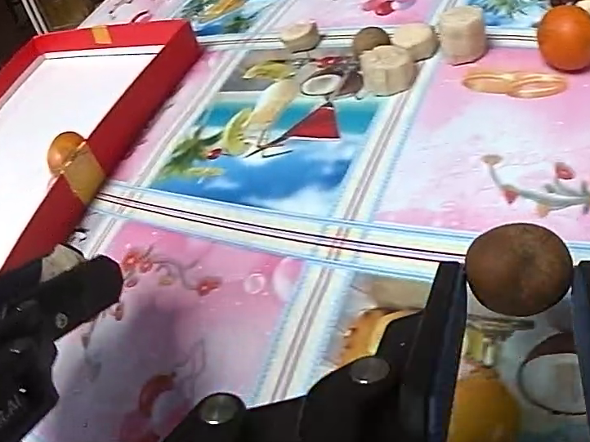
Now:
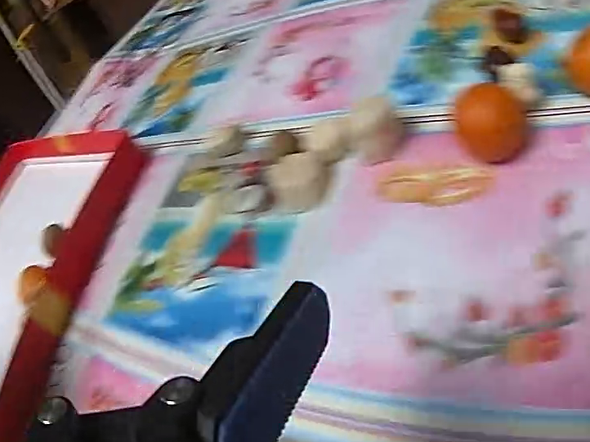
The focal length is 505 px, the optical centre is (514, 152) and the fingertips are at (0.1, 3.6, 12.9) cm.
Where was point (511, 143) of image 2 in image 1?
[588, 54]
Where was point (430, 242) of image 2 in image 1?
[516, 122]
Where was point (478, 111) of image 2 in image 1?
[566, 26]
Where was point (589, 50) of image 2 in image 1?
out of view
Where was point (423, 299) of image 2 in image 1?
[514, 162]
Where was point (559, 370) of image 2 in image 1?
out of view
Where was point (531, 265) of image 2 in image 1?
out of view
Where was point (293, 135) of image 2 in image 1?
[384, 31]
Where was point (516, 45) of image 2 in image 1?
out of view
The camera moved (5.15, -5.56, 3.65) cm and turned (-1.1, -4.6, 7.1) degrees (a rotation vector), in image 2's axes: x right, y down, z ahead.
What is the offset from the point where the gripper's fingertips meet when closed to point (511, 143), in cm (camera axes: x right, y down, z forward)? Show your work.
In image 1: (588, 54)
Lens distortion: small
With the camera's turn undone = (588, 54) rotated by (1.1, 4.6, -7.1) degrees = (617, 31)
Parallax in y = 31 - 143 = -112 px
Pixels from centre = 31 - 152 = -121 px
Depth = (focal length × move down - pixels from centre × move ahead) / parallax = (505 × (-5.56) - (-121) × 3.65) / (-112) = (-2807.8 - (-441.65)) / (-112) = -2366.15 / (-112) = 21.1 cm
Right of the camera = (x - centre x) × depth / focal length = (511 - 514) × 21.1 / 505 = -0.1 cm
Down from the camera = (y - centre y) × depth / focal length = (143 - 152) × 21.1 / 505 = -0.4 cm
Offset = (right, down, depth) - fingertips = (-0.1, -0.4, 21.1) - (0.1, 3.6, 12.9) = (-0.2, -4.0, 8.2) cm
Is that point where the fingertips would close? no
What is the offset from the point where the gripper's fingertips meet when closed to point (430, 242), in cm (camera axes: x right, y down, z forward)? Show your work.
In image 1: (516, 122)
Lens distortion: small
With the camera's turn undone = (516, 122) rotated by (1.1, 4.6, -7.1) degrees = (552, 110)
Parallax in y = 110 - 242 = -132 px
Pixels from centre = 110 - 152 = -42 px
Depth = (focal length × move down - pixels from centre × move ahead) / parallax = (505 × (-5.56) - (-42) × 3.65) / (-132) = (-2807.8 - (-153.3)) / (-132) = -2654.5 / (-132) = 20.1 cm
Right of the camera = (x - centre x) × depth / focal length = (430 - 514) × 20.1 / 505 = -3.3 cm
Down from the camera = (y - centre y) × depth / focal length = (242 - 152) × 20.1 / 505 = 3.6 cm
Offset = (right, down, depth) - fingertips = (-3.3, 3.6, 20.1) - (0.1, 3.6, 12.9) = (-3.4, 0.0, 7.2) cm
Is that point where the fingertips would close? no
